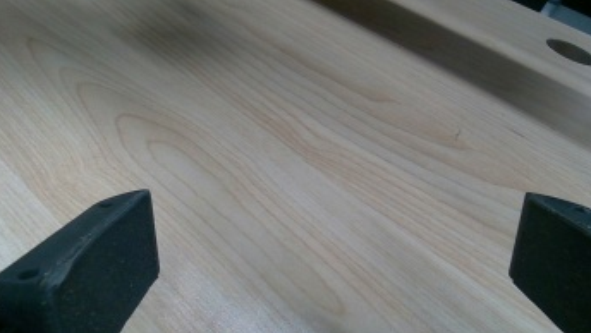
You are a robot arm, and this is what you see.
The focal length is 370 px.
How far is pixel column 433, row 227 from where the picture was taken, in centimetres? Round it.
roughly 21 centimetres
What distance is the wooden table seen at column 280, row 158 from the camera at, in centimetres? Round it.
roughly 22 centimetres
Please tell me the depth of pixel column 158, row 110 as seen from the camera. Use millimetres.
roughly 233 millimetres
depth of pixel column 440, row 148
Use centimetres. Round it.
roughly 26 centimetres
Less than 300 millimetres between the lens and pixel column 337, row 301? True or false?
true
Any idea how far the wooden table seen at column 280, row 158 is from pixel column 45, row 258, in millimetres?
roughly 164 millimetres
